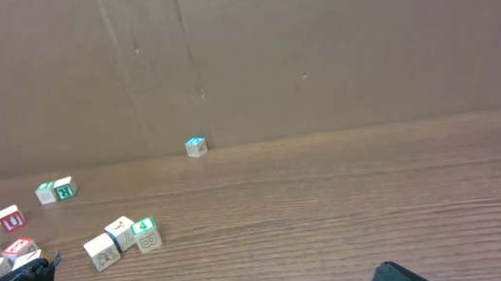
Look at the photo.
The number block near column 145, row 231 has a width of 1.1 inches.
